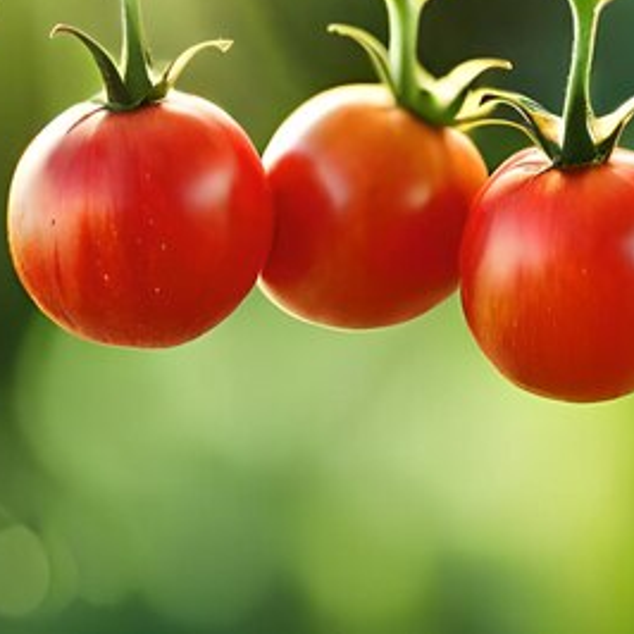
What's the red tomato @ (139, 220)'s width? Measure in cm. It's about 2.9 cm across.
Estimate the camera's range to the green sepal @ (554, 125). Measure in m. Maybe 0.333 m.
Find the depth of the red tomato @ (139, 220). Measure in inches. About 12.8 in.
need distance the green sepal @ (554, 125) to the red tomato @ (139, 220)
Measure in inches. About 1.9 in.
